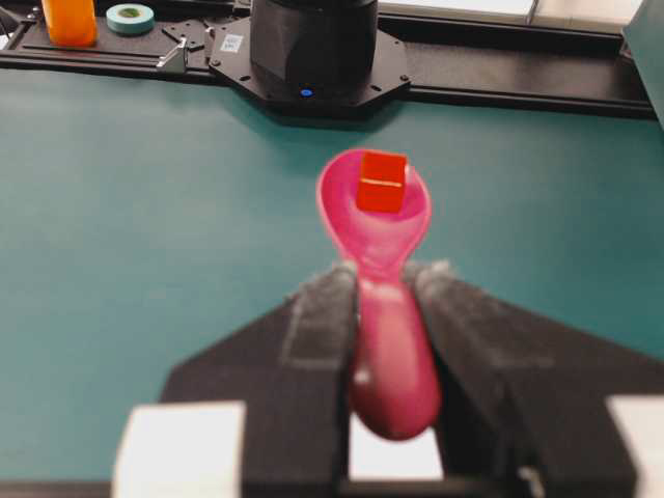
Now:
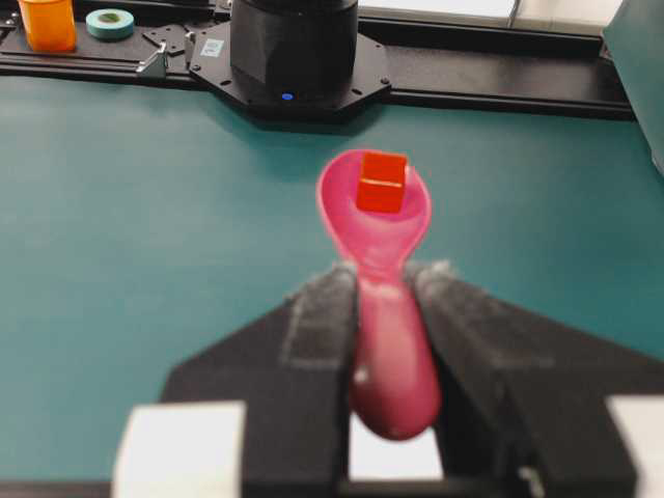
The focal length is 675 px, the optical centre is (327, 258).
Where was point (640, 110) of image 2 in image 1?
[660, 109]
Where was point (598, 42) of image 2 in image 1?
[618, 40]
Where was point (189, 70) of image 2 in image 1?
[208, 65]
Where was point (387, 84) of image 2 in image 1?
[406, 81]
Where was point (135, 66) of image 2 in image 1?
[155, 61]
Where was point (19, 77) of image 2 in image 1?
[40, 71]
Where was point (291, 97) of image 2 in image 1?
[309, 92]
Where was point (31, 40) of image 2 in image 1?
[52, 35]
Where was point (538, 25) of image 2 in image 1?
[557, 22]
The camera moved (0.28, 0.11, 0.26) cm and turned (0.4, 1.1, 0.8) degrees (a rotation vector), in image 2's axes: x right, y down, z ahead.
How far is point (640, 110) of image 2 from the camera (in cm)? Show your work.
Match in image 1: (660, 109)
Lens distortion: small
With the camera's turn undone = (660, 109) rotated by (-0.4, -1.1, -0.8) degrees = (641, 111)
Shift in x = 641 - 640 = 1 px, too small to triangulate
Depth by eye ≈ 68.7 cm
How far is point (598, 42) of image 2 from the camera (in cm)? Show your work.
Match in image 1: (618, 40)
Lens distortion: small
With the camera's turn undone = (618, 40) rotated by (-0.4, -1.1, -0.8) degrees = (599, 43)
Shift in x = 599 - 598 = 1 px, too small to triangulate
Depth by eye ≈ 81.9 cm
